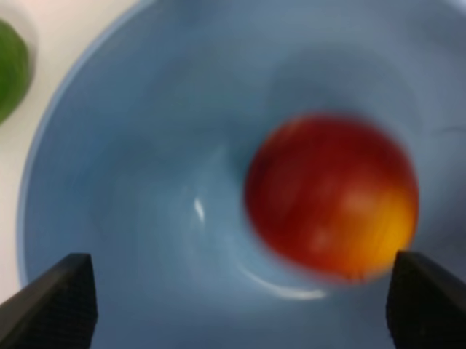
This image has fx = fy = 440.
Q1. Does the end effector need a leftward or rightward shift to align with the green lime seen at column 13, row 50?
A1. I'd say left.

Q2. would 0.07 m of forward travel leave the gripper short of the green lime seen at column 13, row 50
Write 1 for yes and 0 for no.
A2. 1

